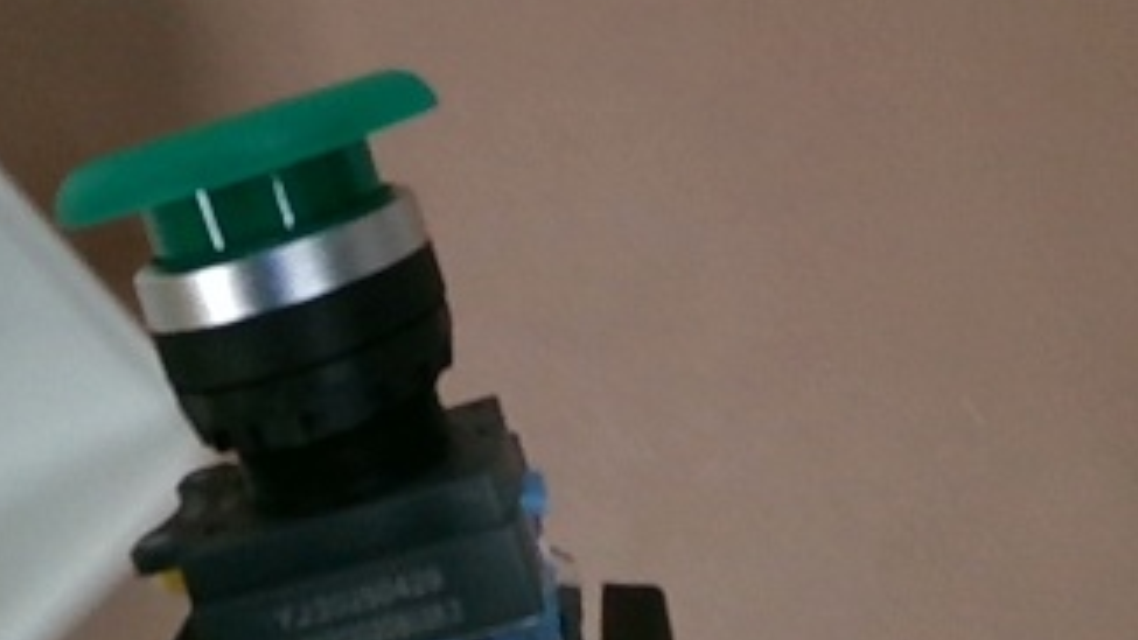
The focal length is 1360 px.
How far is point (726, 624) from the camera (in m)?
0.35
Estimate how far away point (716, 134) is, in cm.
35.5
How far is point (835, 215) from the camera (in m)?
0.36
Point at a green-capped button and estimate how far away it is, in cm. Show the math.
Location: (229, 187)
Endpoints: (233, 116), (273, 243)
Size in pixels = sqrt((273 - 233)**2 + (243 - 116)**2) = 133 px
True size ~ 1.2 cm
Depth = focal length * true size / size in pixels = 1360 * 1.2 / 133 = 12.3 cm
